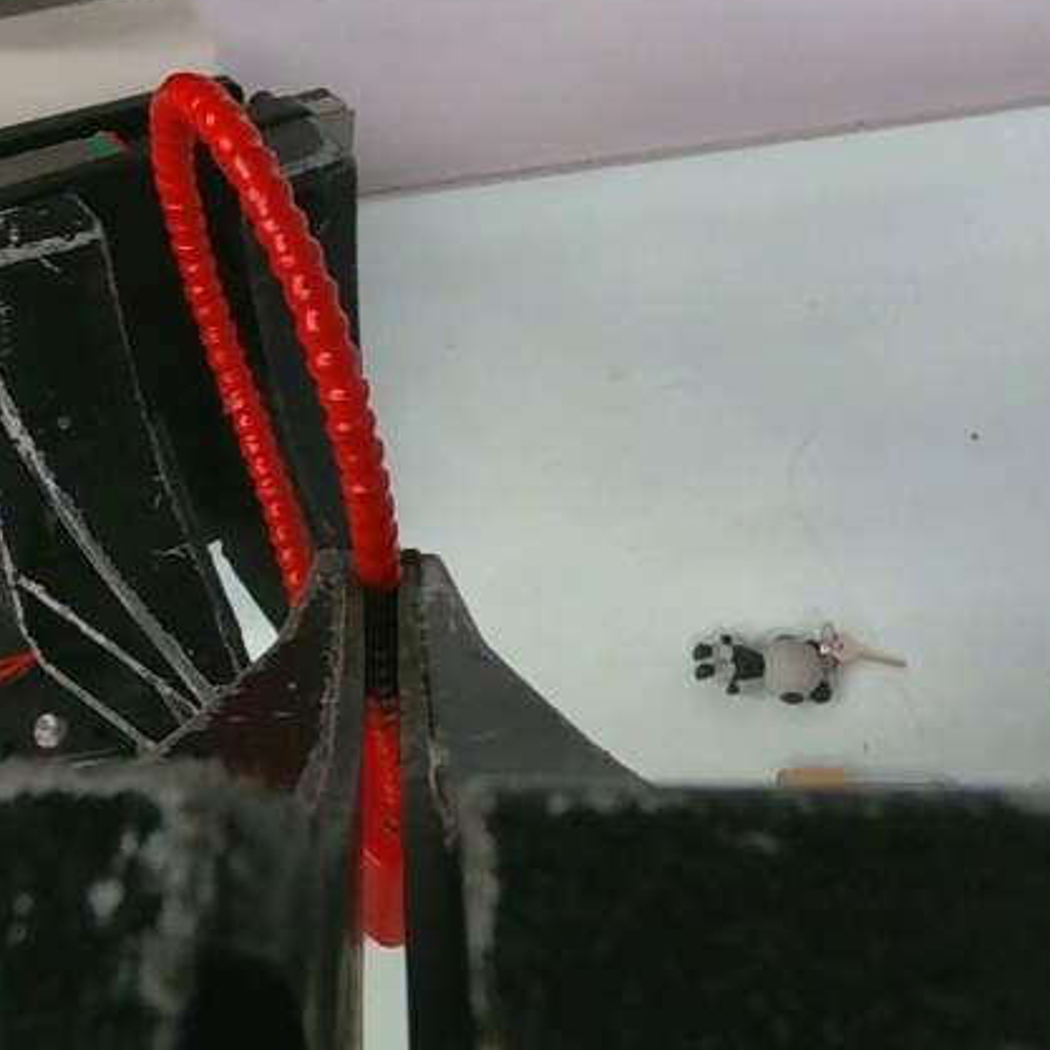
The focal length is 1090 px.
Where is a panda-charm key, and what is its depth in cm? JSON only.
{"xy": [784, 666], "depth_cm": 47.0}
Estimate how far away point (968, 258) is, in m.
0.630
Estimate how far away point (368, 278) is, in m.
0.650
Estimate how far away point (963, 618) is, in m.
0.492
